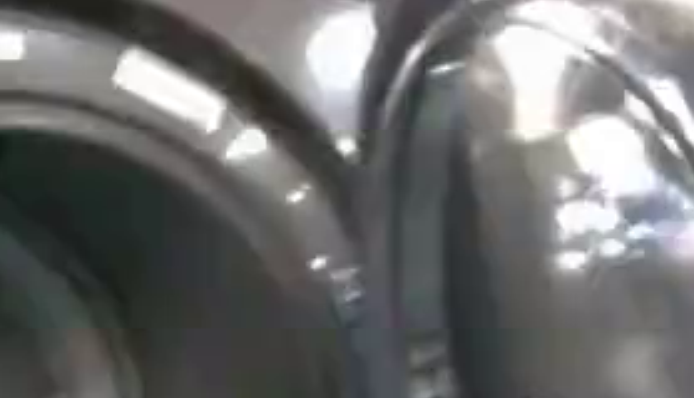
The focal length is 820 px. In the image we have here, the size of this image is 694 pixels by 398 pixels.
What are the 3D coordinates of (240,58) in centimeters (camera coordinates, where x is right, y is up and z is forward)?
(-6.8, 8.9, 52.7)

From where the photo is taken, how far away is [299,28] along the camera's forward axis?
0.588 metres

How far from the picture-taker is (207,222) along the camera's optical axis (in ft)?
1.681

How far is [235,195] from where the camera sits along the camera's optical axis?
1.701 ft

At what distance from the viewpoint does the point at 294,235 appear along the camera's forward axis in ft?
1.742

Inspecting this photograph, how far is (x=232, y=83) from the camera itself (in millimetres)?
529

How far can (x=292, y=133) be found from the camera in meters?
0.544

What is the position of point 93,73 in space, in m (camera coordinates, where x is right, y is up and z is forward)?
(-0.147, 0.072, 0.477)

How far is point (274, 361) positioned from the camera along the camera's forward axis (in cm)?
54.3

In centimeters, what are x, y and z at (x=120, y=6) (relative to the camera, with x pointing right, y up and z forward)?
(-13.6, 11.6, 49.7)

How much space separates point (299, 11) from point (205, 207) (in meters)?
0.172

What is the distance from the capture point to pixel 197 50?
51.9cm

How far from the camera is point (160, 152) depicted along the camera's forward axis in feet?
1.619
